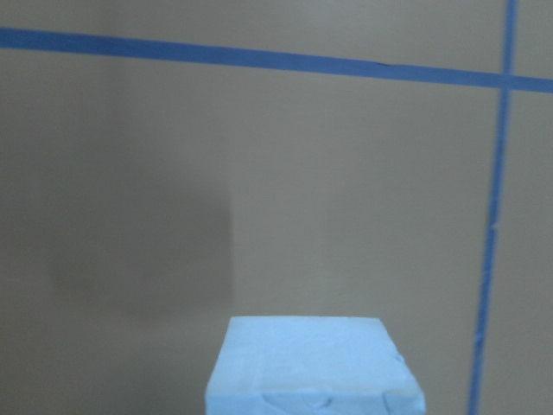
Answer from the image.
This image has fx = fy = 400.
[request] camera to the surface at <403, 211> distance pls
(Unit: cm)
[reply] Close to 27.6 centimeters.
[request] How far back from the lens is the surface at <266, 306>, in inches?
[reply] Depth: 10.1 inches.
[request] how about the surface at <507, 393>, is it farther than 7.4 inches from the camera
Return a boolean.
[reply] true
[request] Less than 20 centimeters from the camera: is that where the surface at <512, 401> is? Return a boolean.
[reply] false
